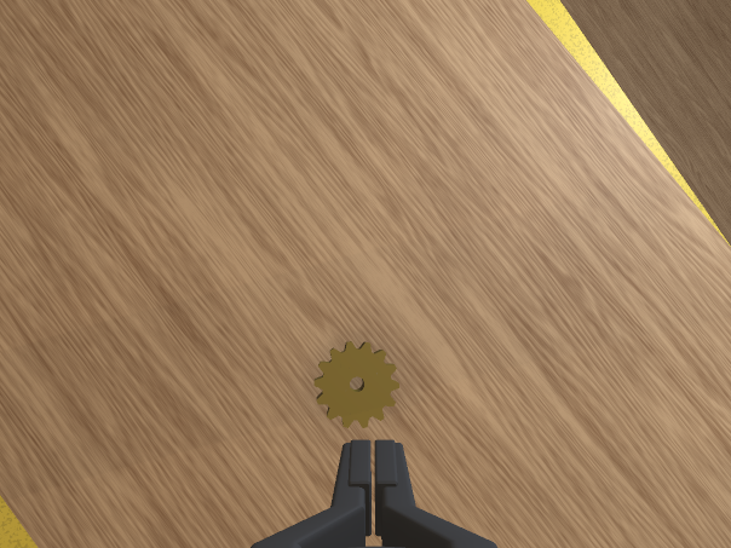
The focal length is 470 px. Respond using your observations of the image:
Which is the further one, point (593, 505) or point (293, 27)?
point (293, 27)

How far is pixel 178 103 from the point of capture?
254mm

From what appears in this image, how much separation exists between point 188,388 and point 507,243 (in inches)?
7.35

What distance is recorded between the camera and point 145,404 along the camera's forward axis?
232mm

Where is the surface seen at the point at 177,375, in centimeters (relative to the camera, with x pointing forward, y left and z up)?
(23.5, 9.5, -5.1)

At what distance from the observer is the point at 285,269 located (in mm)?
247

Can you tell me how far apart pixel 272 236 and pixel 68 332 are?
0.111 meters

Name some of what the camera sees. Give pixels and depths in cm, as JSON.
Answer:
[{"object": "gear", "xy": [366, 393], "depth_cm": 23.1}]

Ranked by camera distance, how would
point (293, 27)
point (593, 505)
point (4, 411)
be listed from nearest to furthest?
1. point (4, 411)
2. point (593, 505)
3. point (293, 27)

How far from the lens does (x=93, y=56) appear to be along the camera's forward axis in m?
0.253

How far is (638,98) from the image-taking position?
1.237 m

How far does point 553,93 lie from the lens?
27.7 centimetres

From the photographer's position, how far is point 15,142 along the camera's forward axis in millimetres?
243

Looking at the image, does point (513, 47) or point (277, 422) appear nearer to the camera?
point (277, 422)

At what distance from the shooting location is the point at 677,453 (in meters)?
0.254

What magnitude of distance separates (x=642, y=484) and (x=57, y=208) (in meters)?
0.341

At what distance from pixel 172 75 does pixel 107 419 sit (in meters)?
0.183

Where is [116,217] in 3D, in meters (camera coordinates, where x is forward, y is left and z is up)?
(0.243, 0.129, 0.029)
